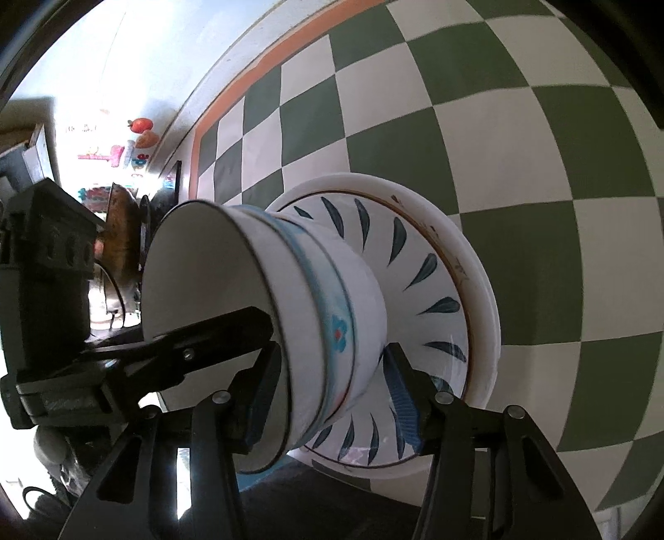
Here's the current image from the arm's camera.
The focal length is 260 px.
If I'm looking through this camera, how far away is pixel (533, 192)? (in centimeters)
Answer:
11.3 cm
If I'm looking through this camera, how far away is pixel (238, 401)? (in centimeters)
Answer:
7.5 cm
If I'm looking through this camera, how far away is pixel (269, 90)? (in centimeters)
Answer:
26.0 cm
